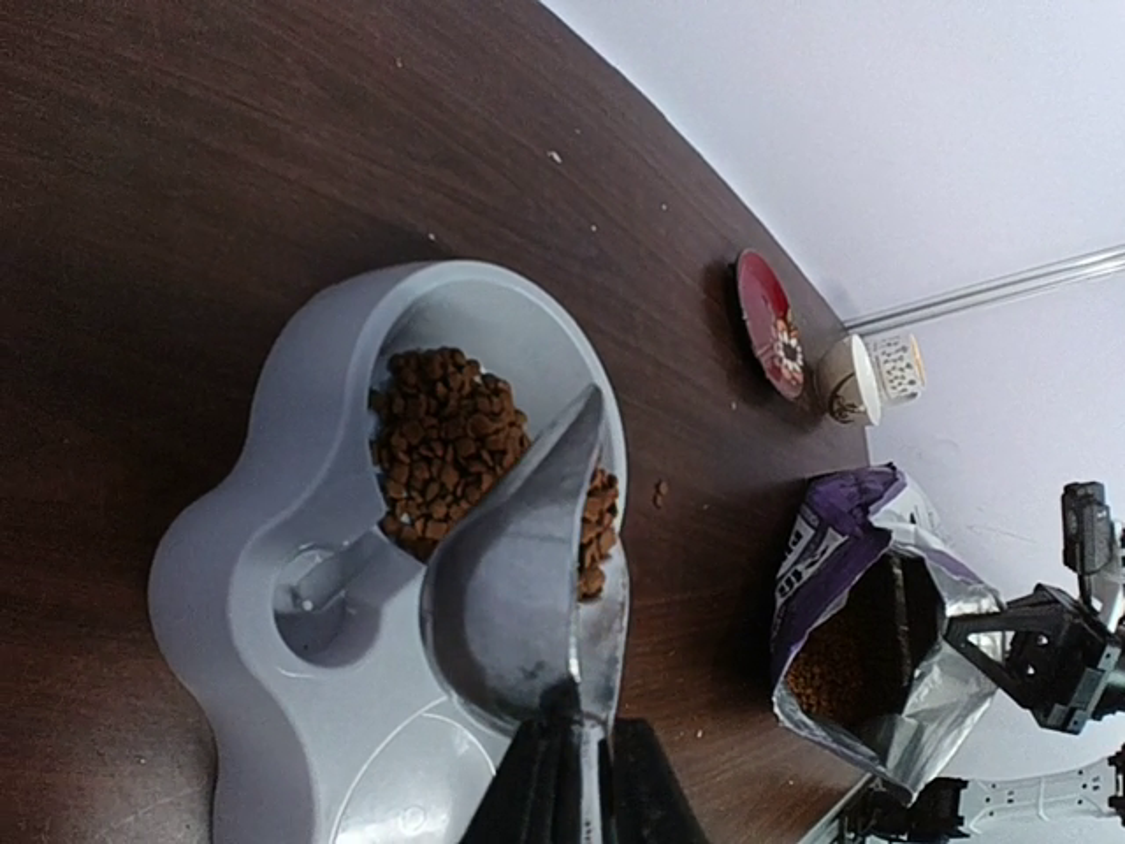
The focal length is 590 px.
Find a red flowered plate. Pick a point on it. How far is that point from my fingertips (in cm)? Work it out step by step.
Where the fingertips would meet: at (584, 746), depth ≈ 9.3 cm
Red flowered plate: at (763, 299), depth ≈ 59.2 cm
Forward = object depth - fingertip depth = 59.2 - 9.3 = 49.9 cm
Right of the fingertips ≈ 19.4 cm
Down from the fingertips ≈ -20.0 cm
Total distance = sqrt(forward^2 + right^2 + down^2) = sqrt(49.9^2 + 19.4^2 + (-20.0)^2) = 57.2 cm
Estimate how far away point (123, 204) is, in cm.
15.7
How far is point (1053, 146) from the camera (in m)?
0.53
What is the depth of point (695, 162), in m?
0.56
